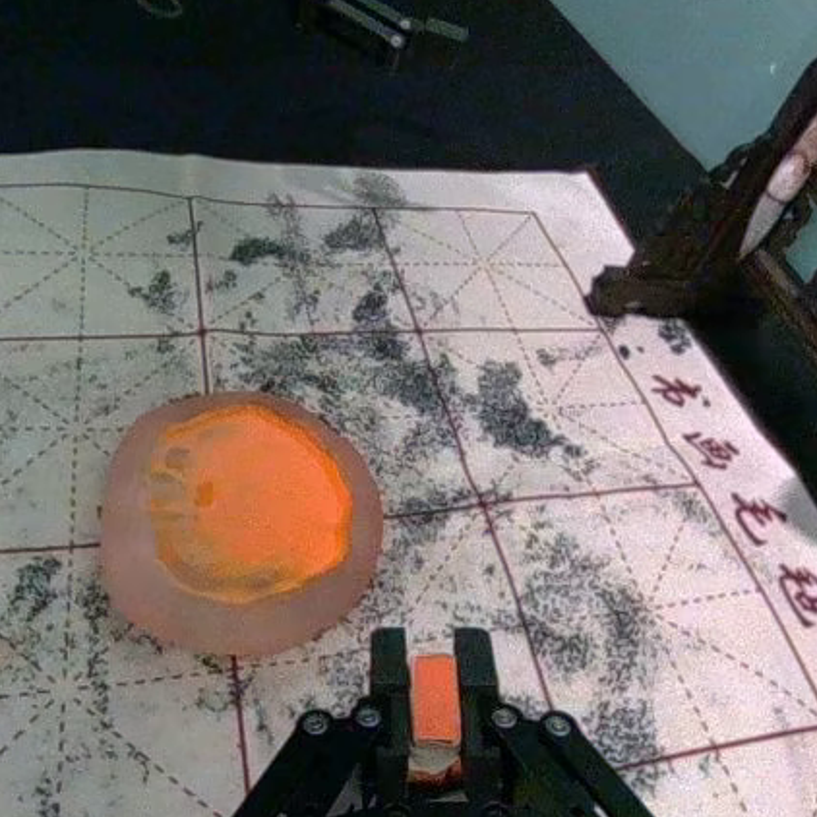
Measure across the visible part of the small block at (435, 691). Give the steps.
Physical size ≈ 1.7 cm
Edge pixels: (435, 655), (435, 744)
Apparent size = 744 − 655 = 89 px
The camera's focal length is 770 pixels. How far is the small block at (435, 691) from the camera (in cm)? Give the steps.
Depth = focal length × physical size ÷ apparent size = 770 × 1.7 ÷ 89 = 14.7 cm
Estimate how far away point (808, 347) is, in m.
0.315
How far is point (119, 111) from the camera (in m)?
0.432
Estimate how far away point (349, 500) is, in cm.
26.7
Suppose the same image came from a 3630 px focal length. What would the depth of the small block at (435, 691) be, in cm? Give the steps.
Depth = focal length × physical size ÷ apparent size = 3630 × 1.7 ÷ 89 = 69.3 cm
